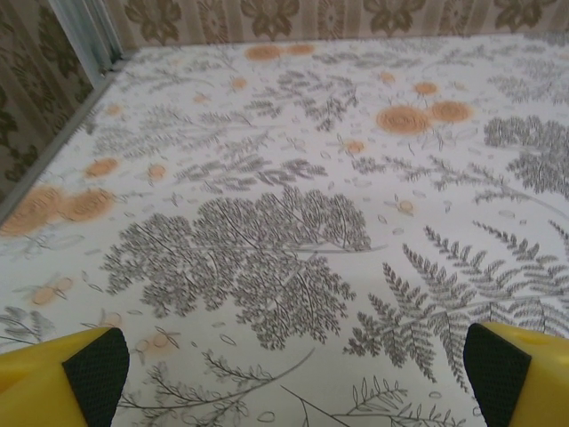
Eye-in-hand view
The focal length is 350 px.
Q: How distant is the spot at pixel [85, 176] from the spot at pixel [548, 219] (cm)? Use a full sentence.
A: The Euclidean distance from the spot at pixel [548, 219] to the spot at pixel [85, 176] measures 31.1 centimeters.
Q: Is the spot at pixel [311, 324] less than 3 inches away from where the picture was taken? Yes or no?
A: No
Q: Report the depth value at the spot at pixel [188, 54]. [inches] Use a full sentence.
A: Measured from the camera, the spot at pixel [188, 54] is 15.0 inches away.
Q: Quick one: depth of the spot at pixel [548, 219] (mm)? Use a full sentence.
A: The depth of the spot at pixel [548, 219] is 202 millimeters.
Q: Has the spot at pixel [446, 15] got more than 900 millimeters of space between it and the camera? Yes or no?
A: No
